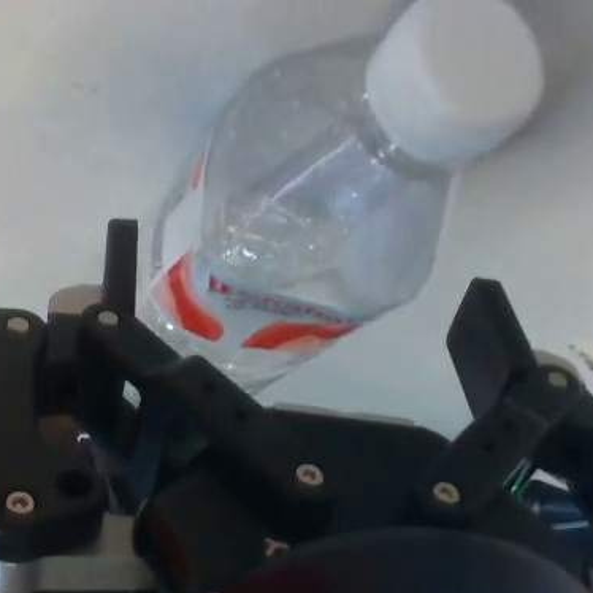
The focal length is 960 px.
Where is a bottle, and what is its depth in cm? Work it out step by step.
Position in the image: (300, 225)
Endpoints: (230, 103), (436, 240)
Apparent span = sqrt((436 - 230)^2 + (240 - 103)^2) = 247 px
Real span: about 6.4 cm
Distance = focal length * real span / apparent span = 960 * 6.4 / 247 = 24.9 cm
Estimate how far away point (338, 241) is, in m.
0.229
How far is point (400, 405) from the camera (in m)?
0.637
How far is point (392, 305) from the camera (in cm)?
25.2
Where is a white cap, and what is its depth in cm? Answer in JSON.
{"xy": [455, 78], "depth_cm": 17.8}
